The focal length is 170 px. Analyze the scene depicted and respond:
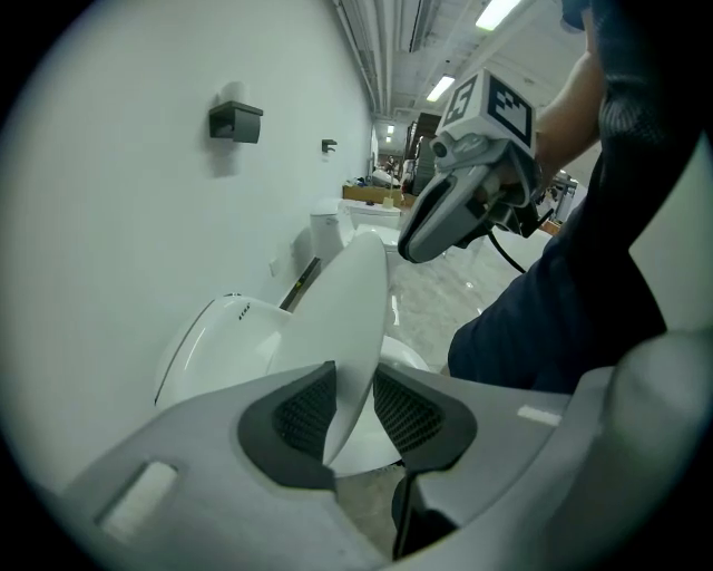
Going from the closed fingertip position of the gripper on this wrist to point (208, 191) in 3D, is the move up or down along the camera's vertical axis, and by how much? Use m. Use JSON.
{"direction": "up", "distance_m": 0.368}

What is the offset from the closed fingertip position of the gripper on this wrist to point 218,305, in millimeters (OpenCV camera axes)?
(-316, -3, 208)

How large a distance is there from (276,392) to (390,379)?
0.063 meters

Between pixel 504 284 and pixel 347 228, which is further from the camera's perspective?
pixel 504 284

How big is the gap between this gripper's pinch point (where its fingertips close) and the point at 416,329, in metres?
1.095

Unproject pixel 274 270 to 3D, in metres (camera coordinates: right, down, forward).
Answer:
(-0.478, -0.075, 0.942)

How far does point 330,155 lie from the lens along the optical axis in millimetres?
1467

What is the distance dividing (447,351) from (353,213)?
154.2cm

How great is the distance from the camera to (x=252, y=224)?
27.25 inches

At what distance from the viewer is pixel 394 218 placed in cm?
174.6

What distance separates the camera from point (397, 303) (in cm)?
127.3

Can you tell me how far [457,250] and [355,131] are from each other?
2540 mm

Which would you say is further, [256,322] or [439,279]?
[439,279]

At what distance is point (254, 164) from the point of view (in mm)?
598

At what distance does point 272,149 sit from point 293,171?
0.256 meters

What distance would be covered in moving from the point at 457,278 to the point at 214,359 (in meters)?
1.973

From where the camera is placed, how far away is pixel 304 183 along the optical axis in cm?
110.8

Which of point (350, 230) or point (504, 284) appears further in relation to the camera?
point (504, 284)

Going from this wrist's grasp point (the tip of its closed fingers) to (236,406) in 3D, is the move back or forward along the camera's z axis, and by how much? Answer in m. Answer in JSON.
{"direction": "back", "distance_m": 0.059}

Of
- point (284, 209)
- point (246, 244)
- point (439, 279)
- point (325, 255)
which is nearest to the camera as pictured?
point (246, 244)

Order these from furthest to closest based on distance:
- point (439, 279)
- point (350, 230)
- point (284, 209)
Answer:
point (439, 279)
point (350, 230)
point (284, 209)

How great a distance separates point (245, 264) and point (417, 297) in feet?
4.044

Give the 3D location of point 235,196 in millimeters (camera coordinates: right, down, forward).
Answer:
(-483, -349, 552)

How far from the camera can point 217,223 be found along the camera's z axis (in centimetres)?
49.8

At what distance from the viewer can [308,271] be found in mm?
1434

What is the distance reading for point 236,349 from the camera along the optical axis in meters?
0.329

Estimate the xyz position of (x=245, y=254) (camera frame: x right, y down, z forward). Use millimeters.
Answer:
(-500, -129, 684)
